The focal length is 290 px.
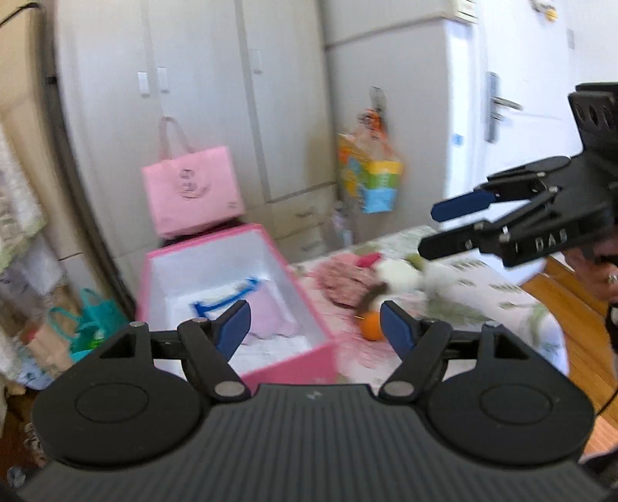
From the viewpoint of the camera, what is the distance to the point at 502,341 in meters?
0.074

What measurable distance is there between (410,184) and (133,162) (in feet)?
3.165

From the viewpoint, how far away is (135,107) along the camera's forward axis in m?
0.784

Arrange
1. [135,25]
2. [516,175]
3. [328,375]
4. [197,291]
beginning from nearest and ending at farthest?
[516,175], [328,375], [197,291], [135,25]

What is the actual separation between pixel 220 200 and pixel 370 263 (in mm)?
643

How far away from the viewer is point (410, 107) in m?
0.774

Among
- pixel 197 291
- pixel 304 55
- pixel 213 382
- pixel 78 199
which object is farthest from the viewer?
pixel 304 55

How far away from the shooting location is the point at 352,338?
0.396 m

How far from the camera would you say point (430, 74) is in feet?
2.136

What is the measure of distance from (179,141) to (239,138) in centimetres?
23.1

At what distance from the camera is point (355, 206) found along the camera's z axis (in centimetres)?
127.3

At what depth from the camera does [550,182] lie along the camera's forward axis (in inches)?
5.63

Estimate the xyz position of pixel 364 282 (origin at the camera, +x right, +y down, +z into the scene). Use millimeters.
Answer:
(84, 71, 453)

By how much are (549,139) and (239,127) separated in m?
1.281

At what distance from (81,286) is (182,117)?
0.886 m

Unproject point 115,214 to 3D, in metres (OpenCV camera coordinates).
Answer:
(-0.734, -0.087, 0.892)

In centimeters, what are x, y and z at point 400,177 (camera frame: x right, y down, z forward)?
(29.7, -20.5, 92.3)

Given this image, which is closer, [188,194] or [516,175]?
[516,175]

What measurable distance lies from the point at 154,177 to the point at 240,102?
41.8 cm

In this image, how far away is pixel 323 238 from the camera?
144.3 cm

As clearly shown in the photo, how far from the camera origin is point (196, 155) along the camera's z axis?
2.998ft

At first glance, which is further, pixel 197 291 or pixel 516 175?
pixel 197 291

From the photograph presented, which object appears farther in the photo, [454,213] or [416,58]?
[416,58]
